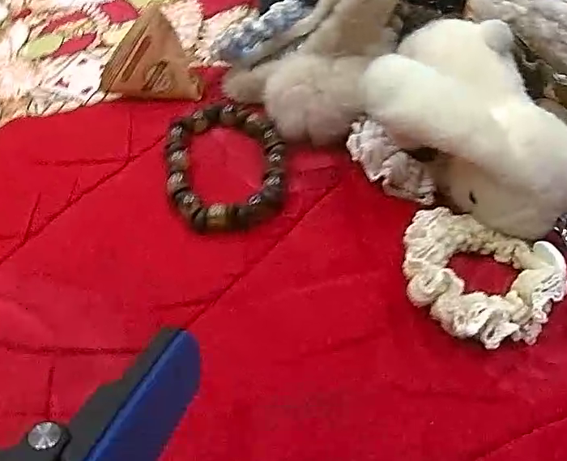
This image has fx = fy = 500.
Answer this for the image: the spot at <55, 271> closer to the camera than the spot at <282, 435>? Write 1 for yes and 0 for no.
0
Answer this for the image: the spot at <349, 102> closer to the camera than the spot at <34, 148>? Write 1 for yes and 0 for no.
1
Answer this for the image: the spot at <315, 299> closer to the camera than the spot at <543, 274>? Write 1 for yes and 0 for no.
0
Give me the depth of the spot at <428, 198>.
Roughly 20.6 centimetres.
